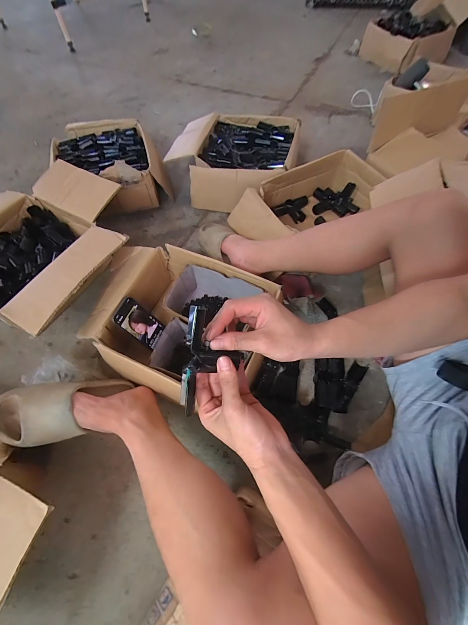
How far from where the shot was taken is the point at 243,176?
82.0cm

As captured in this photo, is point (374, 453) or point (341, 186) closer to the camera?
point (374, 453)

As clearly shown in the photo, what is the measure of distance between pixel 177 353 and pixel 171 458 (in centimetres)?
26.2

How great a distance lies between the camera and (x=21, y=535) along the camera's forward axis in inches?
13.22

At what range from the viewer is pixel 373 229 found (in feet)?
1.671

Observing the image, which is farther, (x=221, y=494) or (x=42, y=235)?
(x=42, y=235)

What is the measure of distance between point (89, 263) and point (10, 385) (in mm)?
350

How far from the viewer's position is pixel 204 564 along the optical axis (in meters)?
0.299

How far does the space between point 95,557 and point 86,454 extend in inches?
6.91

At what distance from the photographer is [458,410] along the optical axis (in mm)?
377

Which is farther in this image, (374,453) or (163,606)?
(374,453)

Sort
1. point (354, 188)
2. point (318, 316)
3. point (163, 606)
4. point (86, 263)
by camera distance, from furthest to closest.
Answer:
point (354, 188) > point (318, 316) > point (86, 263) > point (163, 606)

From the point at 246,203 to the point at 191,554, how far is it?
0.761 metres

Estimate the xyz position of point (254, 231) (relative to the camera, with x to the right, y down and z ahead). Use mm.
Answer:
(58, -236, 759)

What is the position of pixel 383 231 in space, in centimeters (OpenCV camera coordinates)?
(27.3, -15.0, 49.7)

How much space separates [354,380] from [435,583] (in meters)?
0.345

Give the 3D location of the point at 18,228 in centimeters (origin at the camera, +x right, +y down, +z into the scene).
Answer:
(-66.4, -25.7, 76.5)

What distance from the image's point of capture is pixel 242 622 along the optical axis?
9.88 inches

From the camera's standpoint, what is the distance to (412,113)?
29.85 inches

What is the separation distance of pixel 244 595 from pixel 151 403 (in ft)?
1.073

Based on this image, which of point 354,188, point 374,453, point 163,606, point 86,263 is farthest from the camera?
point 354,188

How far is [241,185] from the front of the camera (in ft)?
2.748

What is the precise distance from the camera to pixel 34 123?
1.268 m
